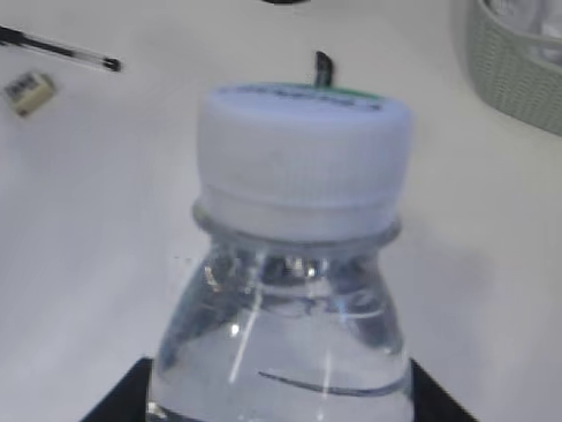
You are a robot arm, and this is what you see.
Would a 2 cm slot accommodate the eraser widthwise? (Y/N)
N
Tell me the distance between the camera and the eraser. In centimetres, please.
approx. 41.3 cm
